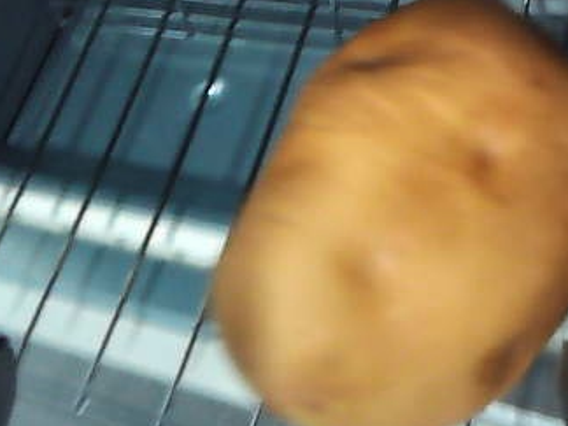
1. Please verify whether the lens is less than 10 cm from point (228, 255).
no
2. Need the farther of point (549, 274) and point (125, 239) from the camera.
point (125, 239)
3. How far back from the lens is point (523, 269)? No need to be exact.
12 cm
4. Give me the range from the camera to the potato at (423, 216). No need to be exact.
12 cm
5. Identify the one closer to the camera: point (309, 244) or point (7, 74).
point (309, 244)
6. Let me know the depth of point (512, 237). No need to be exact.
12 cm
7. Measure point (309, 244) to the potato at (423, 216), straight line. No need to be exact.
2 cm
